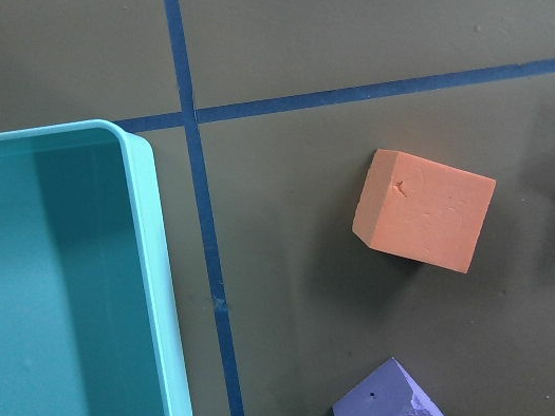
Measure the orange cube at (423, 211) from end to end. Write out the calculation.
Real span ≈ 7.6 cm
Endpoints: (363, 193), (480, 228)
Apparent span = √((480 - 363)² + (228 - 193)²) = 122 px
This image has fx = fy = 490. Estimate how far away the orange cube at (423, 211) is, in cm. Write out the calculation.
Depth = focal length × real span / apparent span = 490 × 7.6 / 122 = 30.5 cm
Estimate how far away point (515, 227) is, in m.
0.36
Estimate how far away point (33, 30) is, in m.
0.33
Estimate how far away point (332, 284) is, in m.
0.36
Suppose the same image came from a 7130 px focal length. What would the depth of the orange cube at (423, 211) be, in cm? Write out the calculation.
Depth = focal length × real span / apparent span = 7130 × 7.6 / 122 = 444.2 cm
